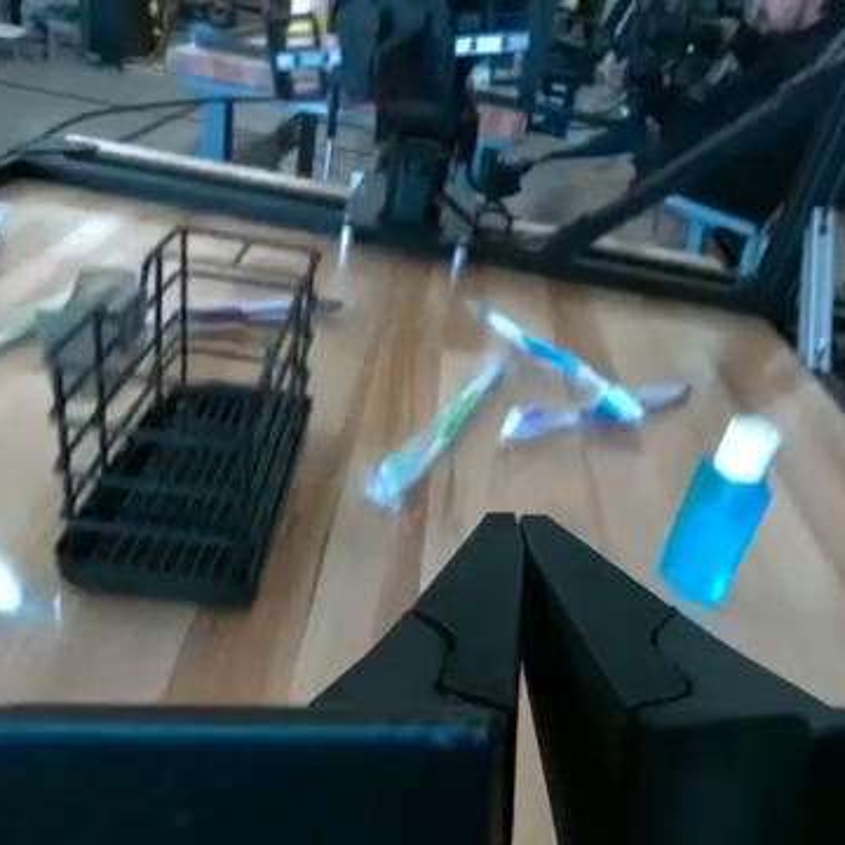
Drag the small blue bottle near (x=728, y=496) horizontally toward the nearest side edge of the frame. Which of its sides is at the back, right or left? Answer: left
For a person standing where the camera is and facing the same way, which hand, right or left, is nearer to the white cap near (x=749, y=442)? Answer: right
